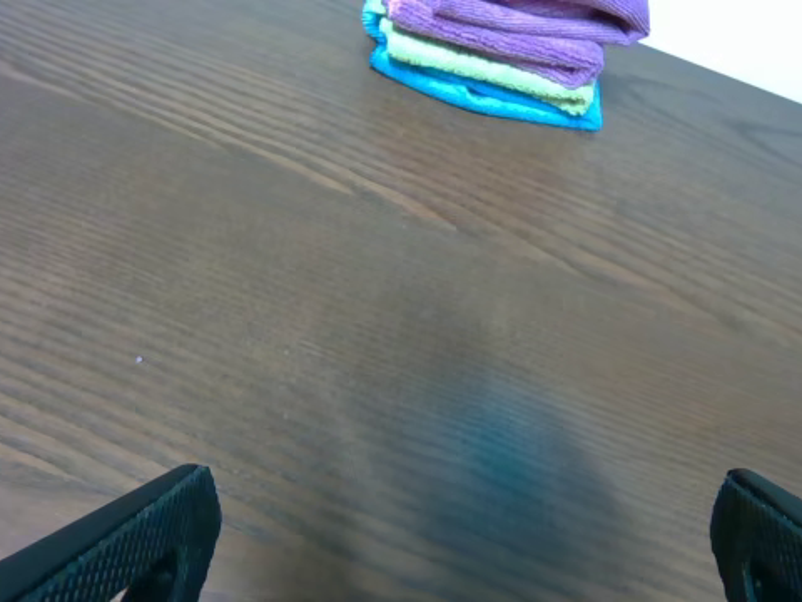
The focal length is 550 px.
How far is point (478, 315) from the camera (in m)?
0.272
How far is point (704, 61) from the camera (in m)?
0.555
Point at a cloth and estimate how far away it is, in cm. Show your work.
Pixel: (416, 51)
Endpoints: (386, 38), (591, 104)
Size in pixels = √((591 - 386)² + (104 - 38)²) = 215 px
Actual size ≈ 14.9 cm
Depth = focal length · actual size / size in pixels = 550 · 14.9 / 215 = 38.1 cm
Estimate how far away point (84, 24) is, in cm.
33.7
